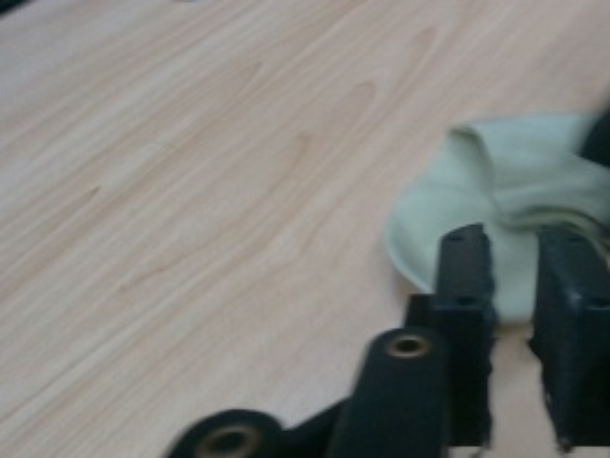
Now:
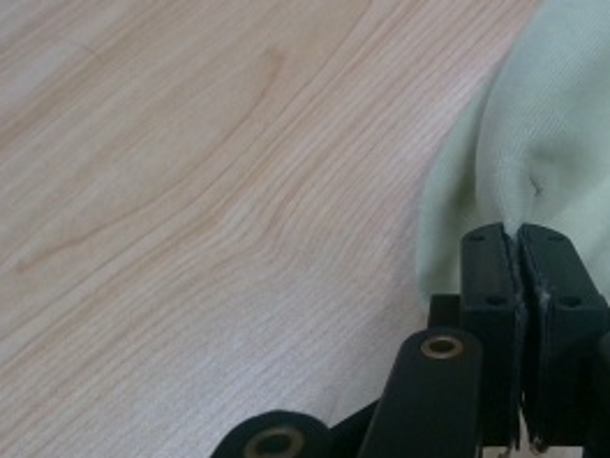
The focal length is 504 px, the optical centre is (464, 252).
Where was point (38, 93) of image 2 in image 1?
[133, 176]
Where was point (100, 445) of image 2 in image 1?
[184, 403]
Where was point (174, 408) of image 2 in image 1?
[239, 372]
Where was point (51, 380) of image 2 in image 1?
[146, 362]
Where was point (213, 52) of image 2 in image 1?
[260, 138]
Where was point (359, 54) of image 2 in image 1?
[365, 131]
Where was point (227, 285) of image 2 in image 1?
[276, 287]
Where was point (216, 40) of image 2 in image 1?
[262, 131]
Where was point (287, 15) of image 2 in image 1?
[313, 111]
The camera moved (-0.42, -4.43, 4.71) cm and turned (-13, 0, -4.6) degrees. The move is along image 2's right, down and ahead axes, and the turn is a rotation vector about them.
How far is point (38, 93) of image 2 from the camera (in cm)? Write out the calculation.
In image 1: (133, 176)
Lens distortion: small
With the camera's turn undone = (133, 176) rotated by (13, 0, 4.6) degrees = (122, 24)
Disparity in x = 122 - 38 = 84 px
Pixels from centre = 122 - 464 = -342 px
Depth = (focal length * move right - pixels from centre * move ahead) / disparity = (504 * (-0.42) - (-342) * 4.71) / 84 = (-211.68 - (-1610.82)) / 84 = 1399.14 / 84 = 16.7 cm
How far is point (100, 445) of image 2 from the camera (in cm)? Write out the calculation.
In image 1: (184, 403)
Lens distortion: small
With the camera's turn undone = (184, 403) rotated by (13, 0, 4.6) degrees = (188, 263)
Disparity in y = 263 - 445 = -182 px
Pixels from centre = 263 - 252 = 11 px
Depth = (focal length * move down - pixels from centre * move ahead) / disparity = (504 * (-4.43) - 11 * 4.71) / (-182) = (-2232.72 - 51.81) / (-182) = -2284.53 / (-182) = 12.6 cm
